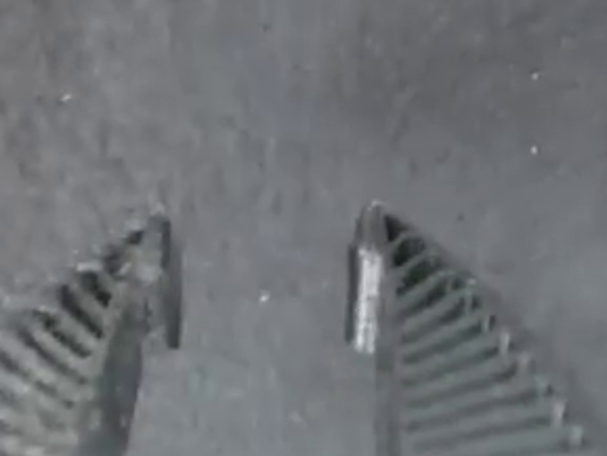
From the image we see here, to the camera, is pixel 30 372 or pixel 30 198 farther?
pixel 30 198

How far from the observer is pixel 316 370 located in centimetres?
16.7

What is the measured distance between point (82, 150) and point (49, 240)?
0.055 feet

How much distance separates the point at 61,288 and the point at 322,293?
5.9cm

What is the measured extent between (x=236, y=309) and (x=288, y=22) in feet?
0.164

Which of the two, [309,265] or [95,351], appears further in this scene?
[309,265]

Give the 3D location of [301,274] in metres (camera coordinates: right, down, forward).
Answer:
(0.000, 0.008, 0.163)

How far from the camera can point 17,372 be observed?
101 mm

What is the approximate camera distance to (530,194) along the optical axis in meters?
0.159

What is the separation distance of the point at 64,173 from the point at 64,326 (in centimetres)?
5.5

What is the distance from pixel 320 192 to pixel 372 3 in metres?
0.032

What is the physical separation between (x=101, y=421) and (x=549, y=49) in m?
0.093

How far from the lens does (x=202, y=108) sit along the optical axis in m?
0.155

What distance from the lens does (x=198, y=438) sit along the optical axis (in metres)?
0.171

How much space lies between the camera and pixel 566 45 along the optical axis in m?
0.153

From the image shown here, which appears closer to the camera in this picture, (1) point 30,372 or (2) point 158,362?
(1) point 30,372

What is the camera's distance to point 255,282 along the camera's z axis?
163 mm

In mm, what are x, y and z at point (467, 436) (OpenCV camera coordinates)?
(16, 20, 94)

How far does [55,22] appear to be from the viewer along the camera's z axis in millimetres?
151

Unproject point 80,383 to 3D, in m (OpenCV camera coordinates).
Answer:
(-0.023, 0.016, 0.101)

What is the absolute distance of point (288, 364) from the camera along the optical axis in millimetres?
167
